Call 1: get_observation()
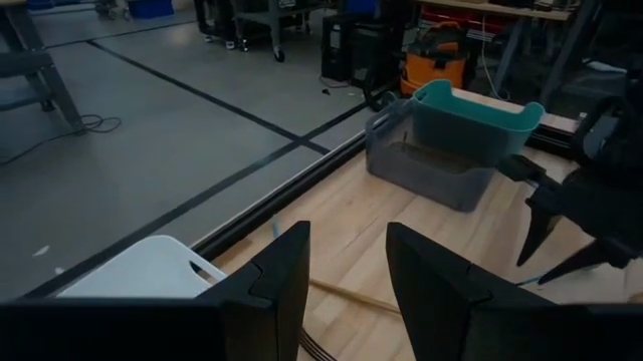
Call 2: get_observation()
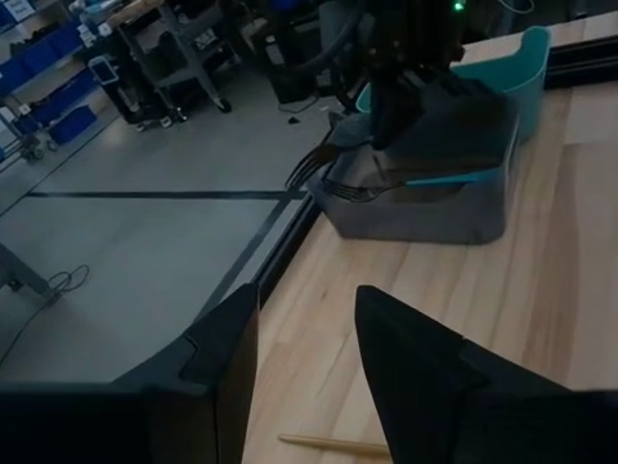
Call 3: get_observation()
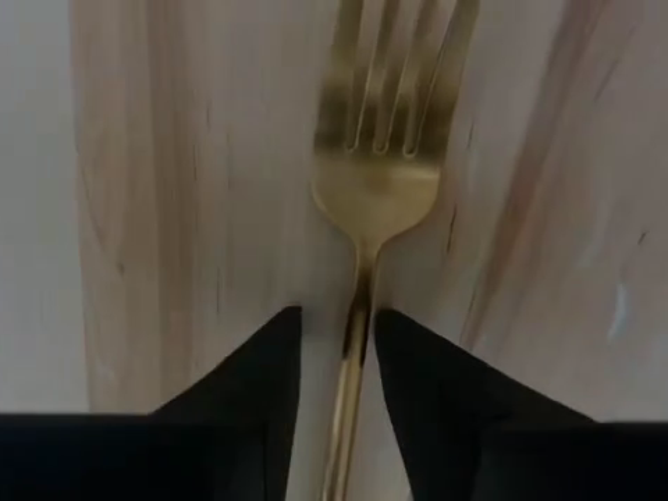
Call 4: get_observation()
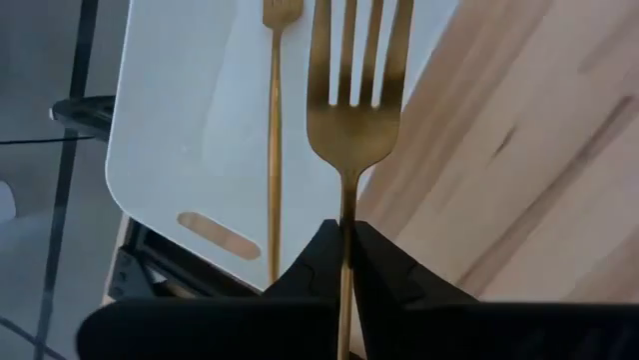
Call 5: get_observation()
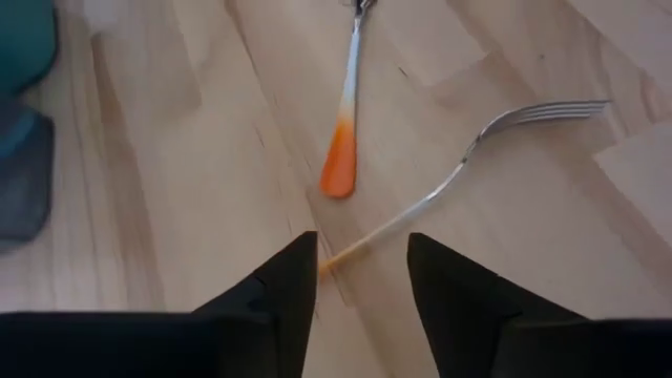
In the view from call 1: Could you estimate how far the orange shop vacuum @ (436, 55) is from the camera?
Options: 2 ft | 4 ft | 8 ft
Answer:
8 ft
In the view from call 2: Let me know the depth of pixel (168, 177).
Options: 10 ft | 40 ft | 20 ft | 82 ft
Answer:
10 ft
